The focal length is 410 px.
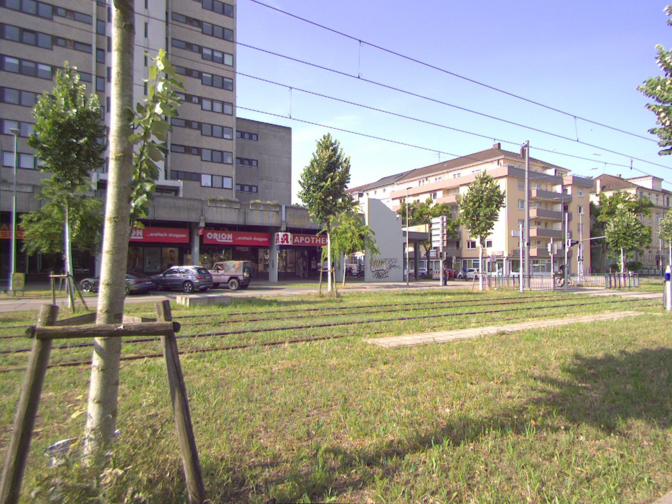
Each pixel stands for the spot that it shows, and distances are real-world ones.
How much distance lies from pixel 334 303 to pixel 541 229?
57.2 meters

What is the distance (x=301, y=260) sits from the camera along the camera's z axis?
4633 cm

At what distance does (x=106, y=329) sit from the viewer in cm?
817

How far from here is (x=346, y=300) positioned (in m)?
14.9

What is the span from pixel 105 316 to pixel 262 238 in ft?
89.0

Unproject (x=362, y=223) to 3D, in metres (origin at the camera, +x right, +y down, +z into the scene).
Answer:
(2.16, -2.25, 34.16)

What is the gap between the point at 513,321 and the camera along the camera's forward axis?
9.87 meters

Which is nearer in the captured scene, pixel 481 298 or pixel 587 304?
pixel 587 304

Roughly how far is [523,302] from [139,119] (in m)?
15.5

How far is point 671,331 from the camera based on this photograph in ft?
28.4

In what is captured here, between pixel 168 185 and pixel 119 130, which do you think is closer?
pixel 119 130

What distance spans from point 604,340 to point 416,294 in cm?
1091

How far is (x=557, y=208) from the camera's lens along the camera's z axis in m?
65.3

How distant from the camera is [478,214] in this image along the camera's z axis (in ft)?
76.5

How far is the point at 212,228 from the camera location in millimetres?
34510

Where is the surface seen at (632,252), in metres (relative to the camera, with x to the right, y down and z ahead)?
(56.95, 0.10, 82.32)

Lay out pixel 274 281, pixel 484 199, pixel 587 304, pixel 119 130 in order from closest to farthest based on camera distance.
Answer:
pixel 119 130
pixel 587 304
pixel 484 199
pixel 274 281

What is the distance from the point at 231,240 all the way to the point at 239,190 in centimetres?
2212

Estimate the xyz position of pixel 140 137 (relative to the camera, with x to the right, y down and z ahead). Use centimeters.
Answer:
(-111, -62, 231)

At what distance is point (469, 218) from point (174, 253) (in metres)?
26.9

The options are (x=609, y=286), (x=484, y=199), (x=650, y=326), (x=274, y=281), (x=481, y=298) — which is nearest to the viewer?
(x=650, y=326)

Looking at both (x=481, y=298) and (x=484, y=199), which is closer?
(x=481, y=298)

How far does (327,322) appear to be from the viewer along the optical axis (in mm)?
9683
